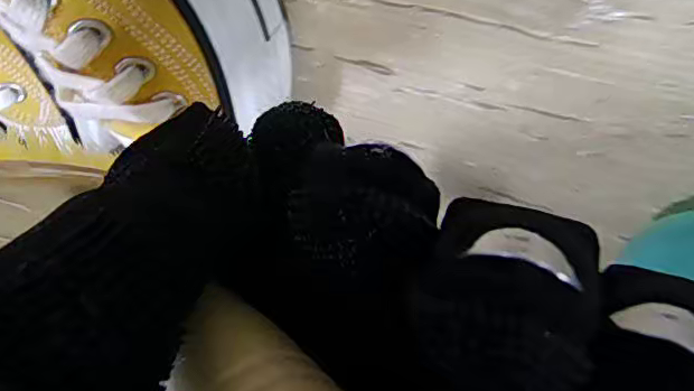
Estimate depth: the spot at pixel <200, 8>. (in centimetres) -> 15.2 centimetres.
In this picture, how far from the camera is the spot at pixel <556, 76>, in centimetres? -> 17.8 centimetres.
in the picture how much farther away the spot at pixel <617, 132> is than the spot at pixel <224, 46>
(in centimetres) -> 2.9 centimetres.
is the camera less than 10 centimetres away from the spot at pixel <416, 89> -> No.
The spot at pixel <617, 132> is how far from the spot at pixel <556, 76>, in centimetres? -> 3.0 centimetres.
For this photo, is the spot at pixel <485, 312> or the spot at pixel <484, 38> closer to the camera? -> The spot at pixel <485, 312>.
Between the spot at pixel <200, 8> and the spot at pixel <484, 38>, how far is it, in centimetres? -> 8.0 centimetres.
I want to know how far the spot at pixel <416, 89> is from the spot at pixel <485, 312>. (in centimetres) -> 14.9 centimetres.
